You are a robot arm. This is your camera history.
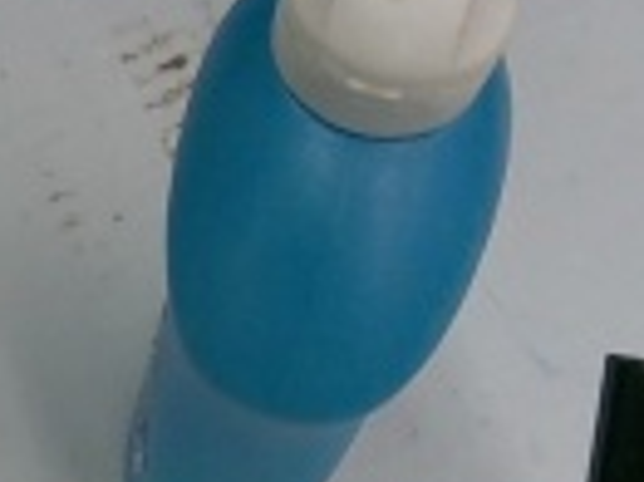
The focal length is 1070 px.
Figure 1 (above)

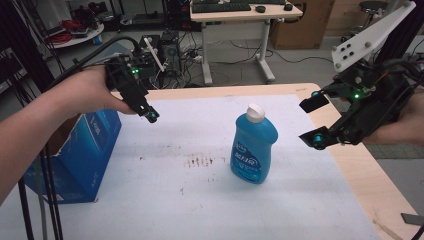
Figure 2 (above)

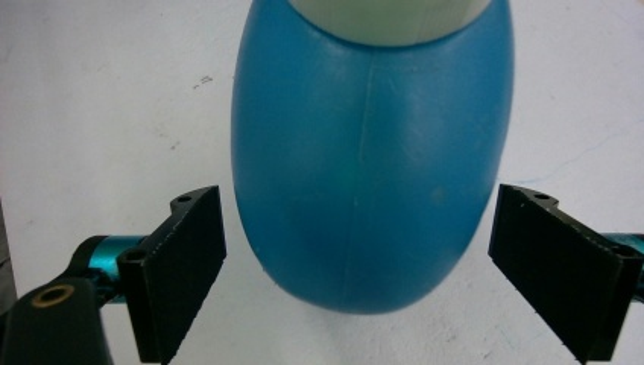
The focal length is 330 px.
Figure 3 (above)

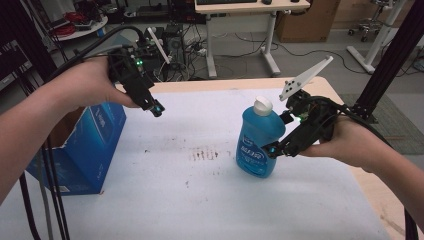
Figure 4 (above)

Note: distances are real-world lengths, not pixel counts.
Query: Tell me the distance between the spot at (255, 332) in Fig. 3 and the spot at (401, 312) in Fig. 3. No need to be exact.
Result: around 86 millimetres
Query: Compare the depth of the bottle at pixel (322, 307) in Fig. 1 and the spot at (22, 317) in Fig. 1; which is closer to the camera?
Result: the bottle at pixel (322, 307) in Fig. 1
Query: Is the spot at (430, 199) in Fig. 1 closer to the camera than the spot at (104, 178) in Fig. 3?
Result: yes
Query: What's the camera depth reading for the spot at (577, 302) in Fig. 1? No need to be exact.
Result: around 363 millimetres
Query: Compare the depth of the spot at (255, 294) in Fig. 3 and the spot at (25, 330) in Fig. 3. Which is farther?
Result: the spot at (255, 294) in Fig. 3
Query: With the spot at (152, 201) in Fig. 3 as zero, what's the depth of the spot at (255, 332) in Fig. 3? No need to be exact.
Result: around -31 millimetres
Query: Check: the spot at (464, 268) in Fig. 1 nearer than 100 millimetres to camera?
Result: no
